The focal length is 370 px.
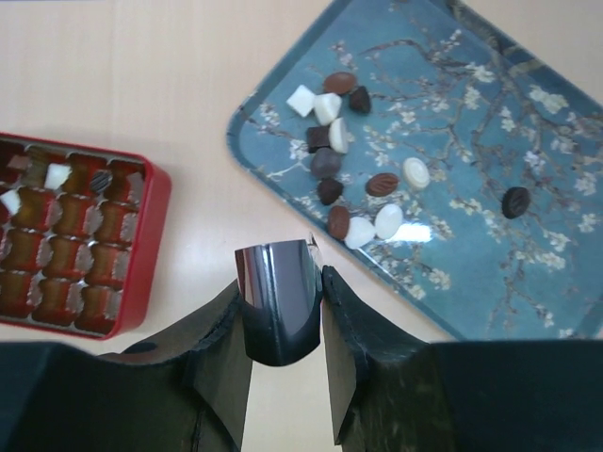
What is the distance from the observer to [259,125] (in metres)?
0.422

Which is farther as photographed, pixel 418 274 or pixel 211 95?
pixel 211 95

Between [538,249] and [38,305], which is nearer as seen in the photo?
[38,305]

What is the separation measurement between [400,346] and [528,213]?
40.8 centimetres

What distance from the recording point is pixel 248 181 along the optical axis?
1.375 ft

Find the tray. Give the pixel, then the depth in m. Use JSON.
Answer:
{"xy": [490, 226], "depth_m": 0.407}

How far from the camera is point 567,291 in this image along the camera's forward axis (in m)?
0.401

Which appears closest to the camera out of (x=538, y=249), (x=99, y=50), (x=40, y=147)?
(x=40, y=147)

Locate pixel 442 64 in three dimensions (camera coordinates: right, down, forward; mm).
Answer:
(161, -190, 428)

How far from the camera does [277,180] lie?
415mm

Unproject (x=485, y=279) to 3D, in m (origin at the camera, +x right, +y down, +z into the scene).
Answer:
(0.198, 0.055, 0.402)

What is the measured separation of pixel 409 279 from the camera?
1.321ft

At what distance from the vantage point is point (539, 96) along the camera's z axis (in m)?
0.424

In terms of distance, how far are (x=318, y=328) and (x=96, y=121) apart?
416 millimetres

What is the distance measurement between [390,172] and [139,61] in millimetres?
319

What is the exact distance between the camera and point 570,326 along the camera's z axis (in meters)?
0.398

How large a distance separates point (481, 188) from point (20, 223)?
0.493m

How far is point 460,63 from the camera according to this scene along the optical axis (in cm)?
42.8

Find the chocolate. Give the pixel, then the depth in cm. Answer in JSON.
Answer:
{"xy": [328, 163], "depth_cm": 39.1}
